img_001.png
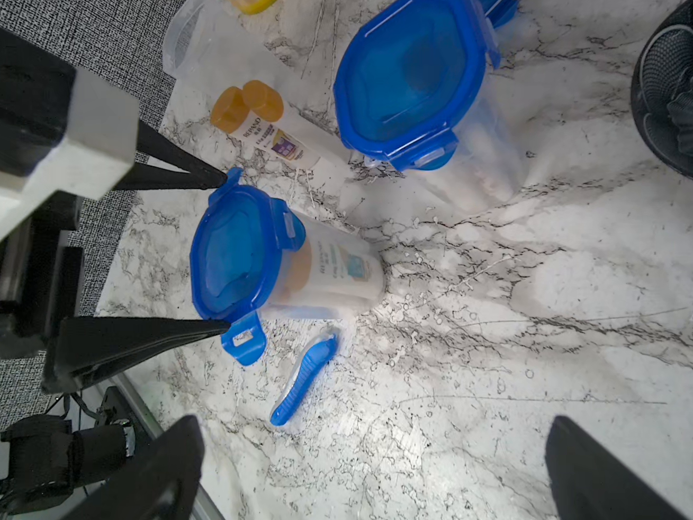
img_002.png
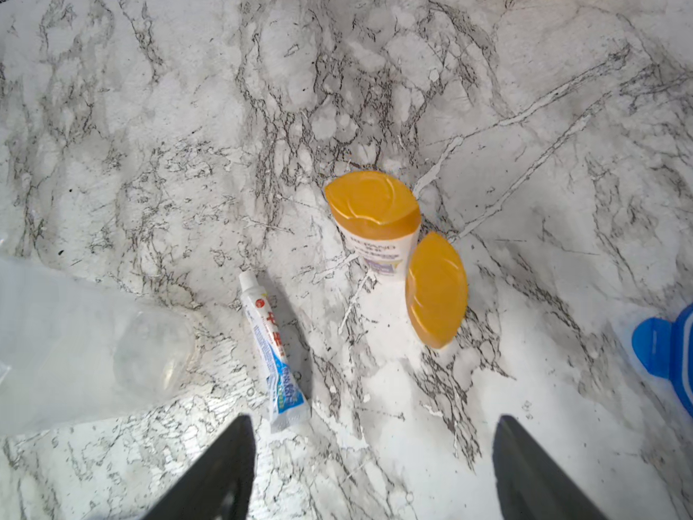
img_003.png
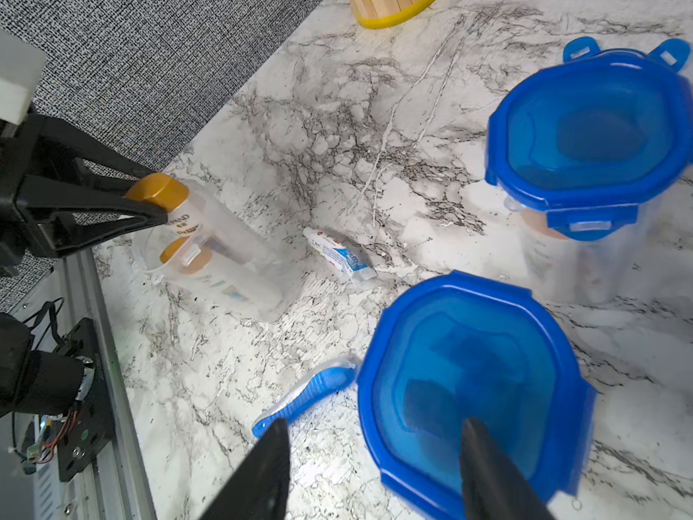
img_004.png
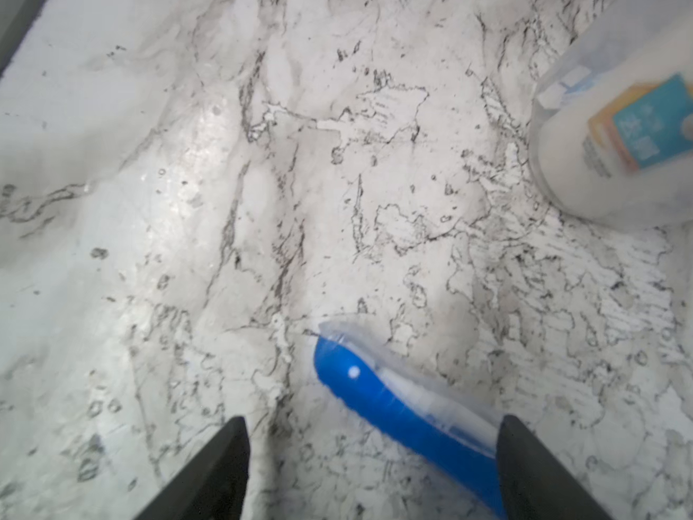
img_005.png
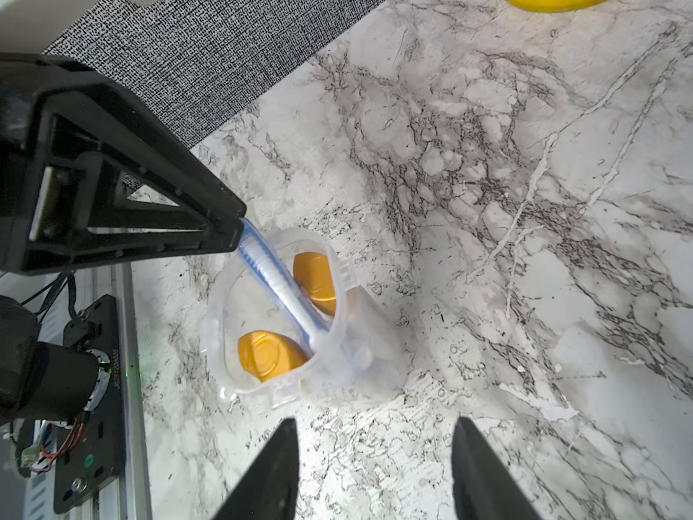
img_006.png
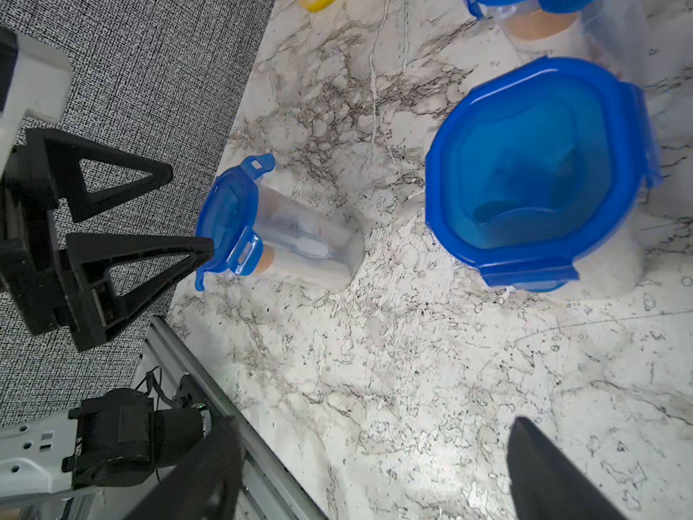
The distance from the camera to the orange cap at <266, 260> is 311 mm.
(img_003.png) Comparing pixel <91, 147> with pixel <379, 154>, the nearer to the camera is pixel <91, 147>.
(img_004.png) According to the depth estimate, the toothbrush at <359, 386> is 107 mm from the camera.
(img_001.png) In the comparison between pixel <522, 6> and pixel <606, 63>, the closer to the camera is pixel <606, 63>.
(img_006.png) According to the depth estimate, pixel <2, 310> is 618 mm from the camera.
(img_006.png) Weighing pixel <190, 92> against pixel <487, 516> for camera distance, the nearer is pixel <487, 516>.
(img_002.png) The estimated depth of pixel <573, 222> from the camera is 241 mm.
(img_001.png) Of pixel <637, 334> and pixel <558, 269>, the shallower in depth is pixel <637, 334>.
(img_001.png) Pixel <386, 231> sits 342 mm from the camera.
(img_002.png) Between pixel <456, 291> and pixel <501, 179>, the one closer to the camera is pixel <456, 291>.
